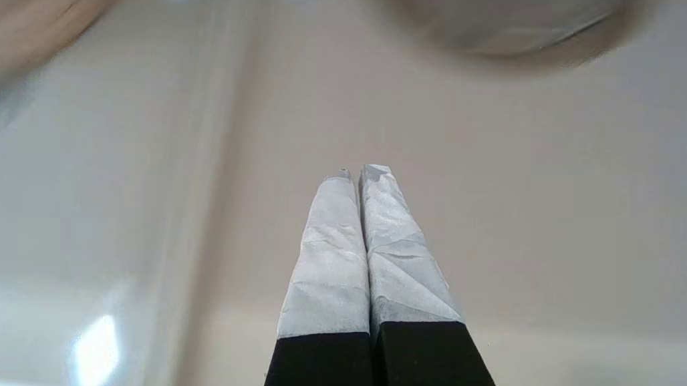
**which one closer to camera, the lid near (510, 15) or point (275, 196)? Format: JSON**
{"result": "point (275, 196)"}

